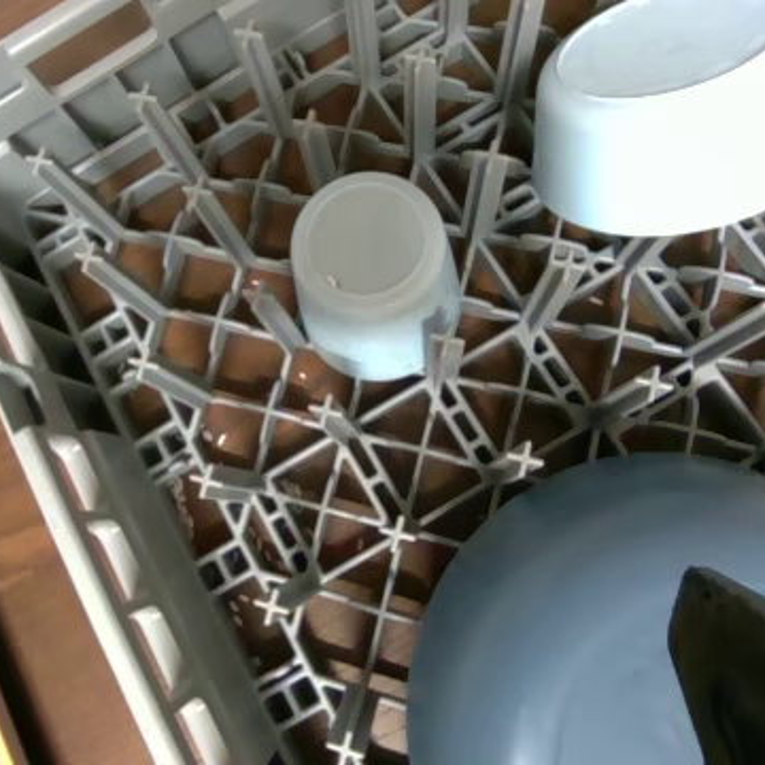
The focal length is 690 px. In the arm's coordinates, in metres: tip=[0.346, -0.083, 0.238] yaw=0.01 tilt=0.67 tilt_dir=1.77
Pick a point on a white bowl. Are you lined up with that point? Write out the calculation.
White bowl: at (689, 103)
Spot straight below the gripper: (396, 569)
Error right in the image ≈ 0.108 m
Error up in the image ≈ 0.157 m
Image right, in the arm's axes = (cos(yaw), sin(yaw)) = (cos(0.01), sin(0.01)) = (1.000, 0.010)
Image up, in the arm's axes = (-sin(yaw), cos(yaw)) = (-0.010, 1.000)
Move = error right * image right + error up * image up = 0.108 * (1.000, 0.010) + 0.157 * (-0.010, 1.000) = (0.106, 0.158) m
New position = tip + move = (0.346, -0.083) + (0.106, 0.158) = (0.452, 0.075) m
Length of the move = sqrt(0.106^2 + 0.158^2) = 0.190 m
Lined up (within 0.02 m)? 0.190 >= 0.02, so no
